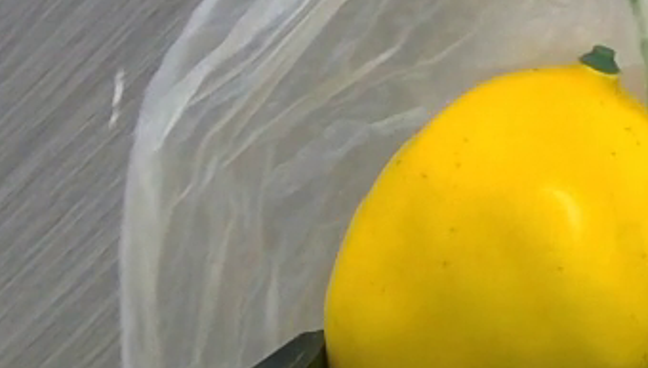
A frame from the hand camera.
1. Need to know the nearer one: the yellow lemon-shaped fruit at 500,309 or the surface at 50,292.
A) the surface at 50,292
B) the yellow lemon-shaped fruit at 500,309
B
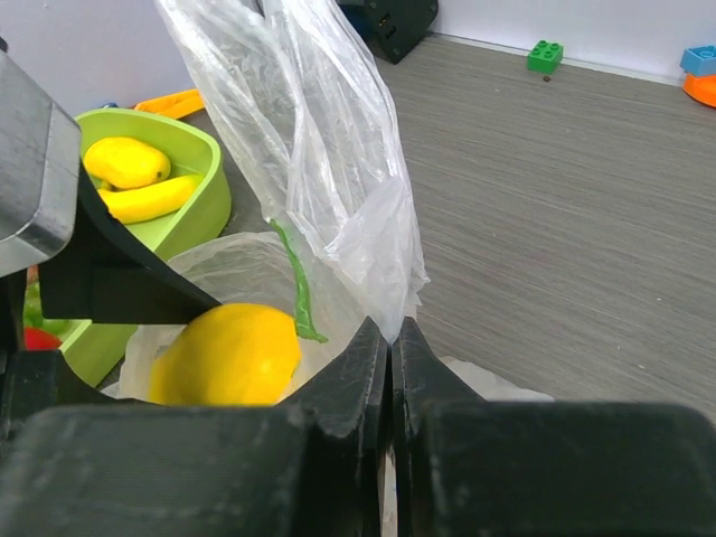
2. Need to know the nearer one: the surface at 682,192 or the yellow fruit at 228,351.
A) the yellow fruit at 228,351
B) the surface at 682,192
A
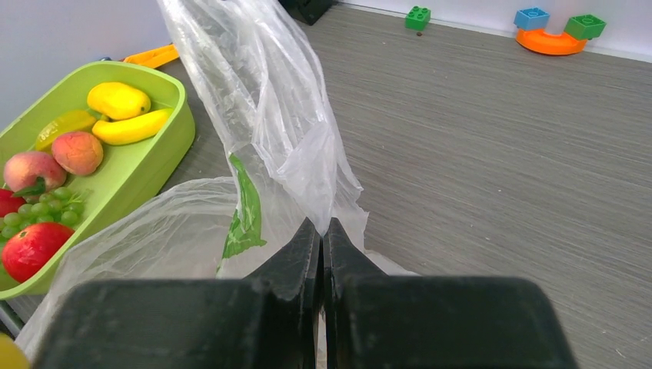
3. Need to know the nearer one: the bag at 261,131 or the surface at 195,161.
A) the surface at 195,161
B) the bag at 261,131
B
